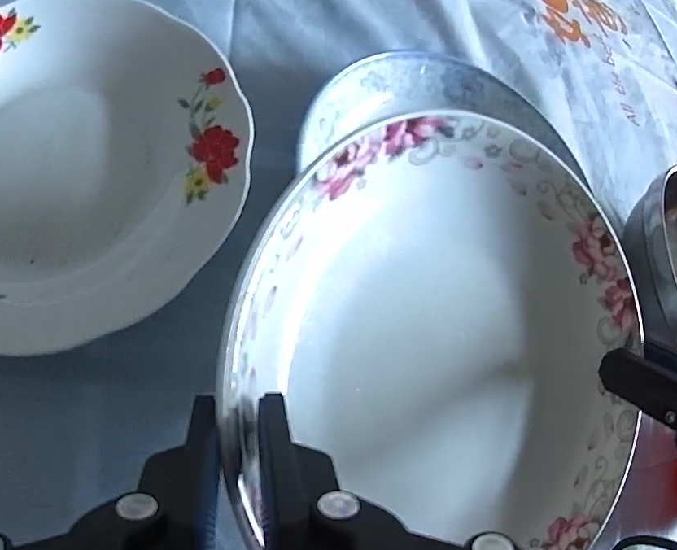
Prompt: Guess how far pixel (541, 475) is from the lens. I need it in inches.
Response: 6.9 in

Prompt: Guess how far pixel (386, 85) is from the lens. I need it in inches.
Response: 9.4 in

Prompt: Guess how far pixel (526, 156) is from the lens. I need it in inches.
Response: 6.6 in

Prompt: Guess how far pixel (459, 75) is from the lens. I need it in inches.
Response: 10.0 in

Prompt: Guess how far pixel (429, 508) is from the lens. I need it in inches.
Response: 6.2 in

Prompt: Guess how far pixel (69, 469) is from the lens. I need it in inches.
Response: 6.3 in

